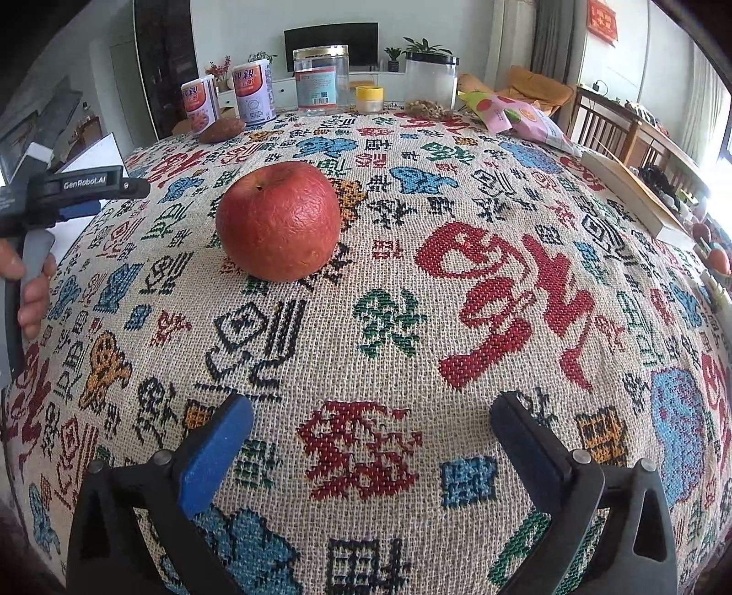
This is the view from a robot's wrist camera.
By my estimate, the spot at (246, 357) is 122 mm from the camera.
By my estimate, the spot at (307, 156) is 254 mm from the camera.
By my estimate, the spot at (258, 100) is 326 mm from the camera.
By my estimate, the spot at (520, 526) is 76 mm from the camera.
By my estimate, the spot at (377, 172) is 226 mm from the camera.
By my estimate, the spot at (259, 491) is 87 mm from the camera.
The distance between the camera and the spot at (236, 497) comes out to 84 mm.
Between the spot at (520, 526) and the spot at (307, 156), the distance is 329 mm.
